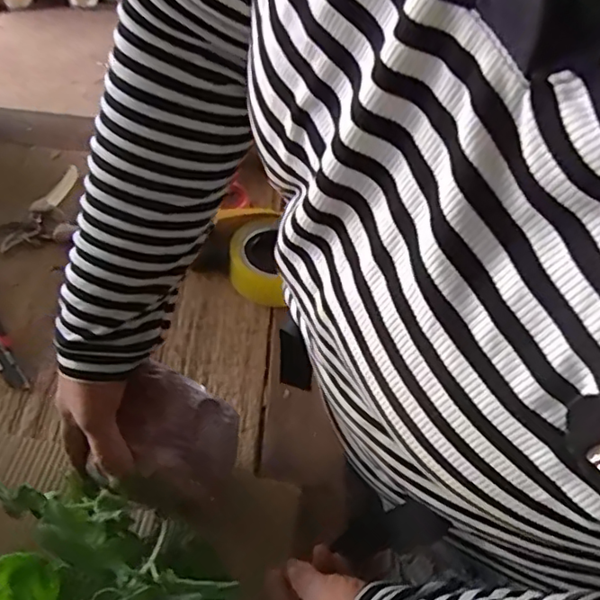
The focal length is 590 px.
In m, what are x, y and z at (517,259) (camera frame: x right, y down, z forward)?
(0.060, -0.011, 0.165)

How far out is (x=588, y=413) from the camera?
0.157 m

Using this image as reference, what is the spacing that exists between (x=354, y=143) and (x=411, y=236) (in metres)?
0.037

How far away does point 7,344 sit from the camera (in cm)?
60.7

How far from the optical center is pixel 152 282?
39.7 cm

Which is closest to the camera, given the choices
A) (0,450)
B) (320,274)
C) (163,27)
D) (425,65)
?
(425,65)

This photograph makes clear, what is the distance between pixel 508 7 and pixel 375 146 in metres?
0.054

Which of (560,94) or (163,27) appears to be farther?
(163,27)

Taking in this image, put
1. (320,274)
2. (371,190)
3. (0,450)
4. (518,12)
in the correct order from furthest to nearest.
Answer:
(0,450) > (320,274) > (371,190) > (518,12)

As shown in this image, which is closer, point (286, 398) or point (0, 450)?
point (0, 450)

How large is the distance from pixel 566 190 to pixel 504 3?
4.8 centimetres

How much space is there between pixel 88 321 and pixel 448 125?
0.292m

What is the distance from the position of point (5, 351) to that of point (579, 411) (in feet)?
1.915

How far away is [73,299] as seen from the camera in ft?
1.276

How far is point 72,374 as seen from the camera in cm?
40.0

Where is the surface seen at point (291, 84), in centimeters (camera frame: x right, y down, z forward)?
(-0.4, -8.0, 22.5)

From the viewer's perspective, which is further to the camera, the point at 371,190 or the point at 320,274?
the point at 320,274

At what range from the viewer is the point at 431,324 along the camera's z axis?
0.186m

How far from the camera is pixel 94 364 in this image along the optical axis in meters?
0.403

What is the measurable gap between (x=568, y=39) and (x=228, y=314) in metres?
0.576

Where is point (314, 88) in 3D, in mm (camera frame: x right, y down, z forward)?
(5, -75, 216)

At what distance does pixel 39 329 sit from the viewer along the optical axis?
0.637 meters

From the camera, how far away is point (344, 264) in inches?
8.71
